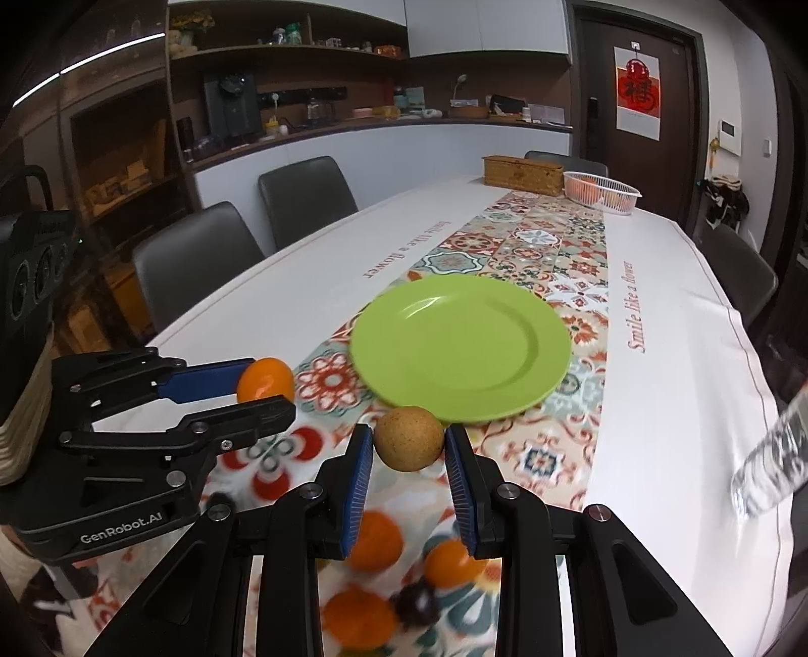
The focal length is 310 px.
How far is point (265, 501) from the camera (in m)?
0.195
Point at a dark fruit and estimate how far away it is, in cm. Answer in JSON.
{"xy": [416, 604], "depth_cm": 12.5}
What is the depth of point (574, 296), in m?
0.369
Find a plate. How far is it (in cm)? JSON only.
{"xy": [460, 343], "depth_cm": 30.8}
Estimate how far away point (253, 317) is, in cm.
39.1
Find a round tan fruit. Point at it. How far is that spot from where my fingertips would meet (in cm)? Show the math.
Where the fingertips would meet: pixel (411, 433), depth ≈ 12.9 cm
Round tan fruit: pixel (408, 438), depth ≈ 10.8 cm
Ahead = object depth − fingertip depth = 10.8 − 12.9 = -2.1 cm
Right of the fingertips ≈ -0.1 cm
Down from the fingertips ≈ -0.4 cm
Distance = √(ahead² + right² + down²) = √((-2.1)² + (-0.1)² + (-0.4)²) = 2.1 cm
